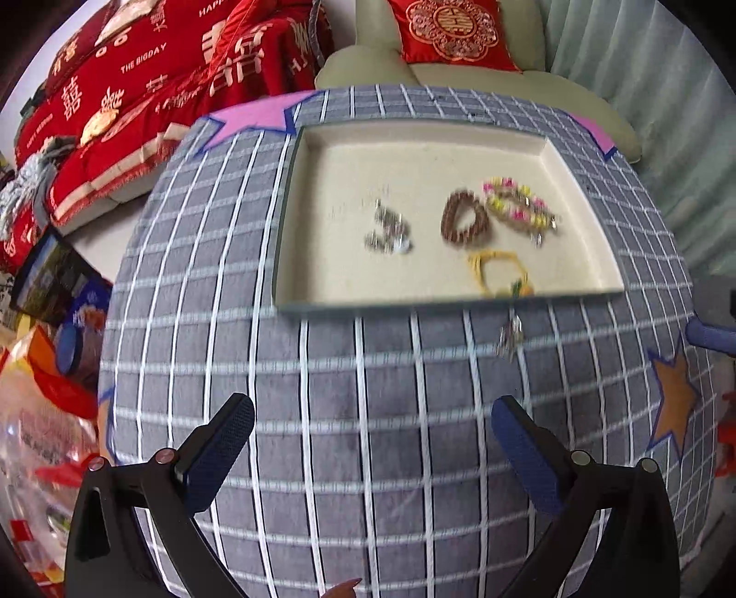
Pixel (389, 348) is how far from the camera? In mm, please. 197 mm
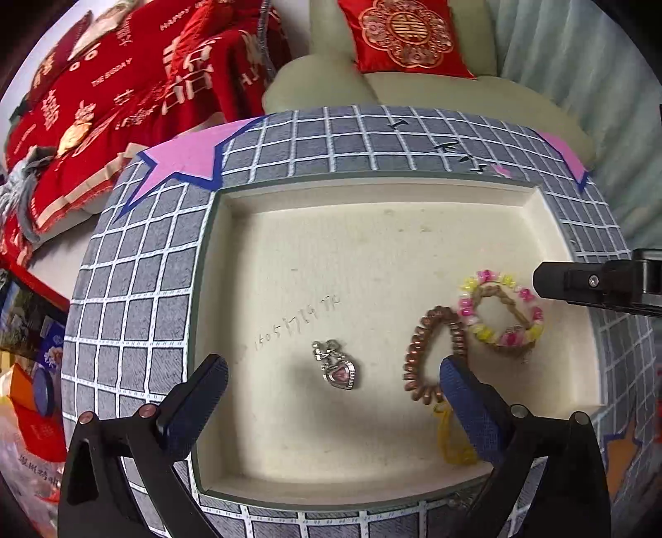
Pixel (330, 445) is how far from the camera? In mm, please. 134 mm
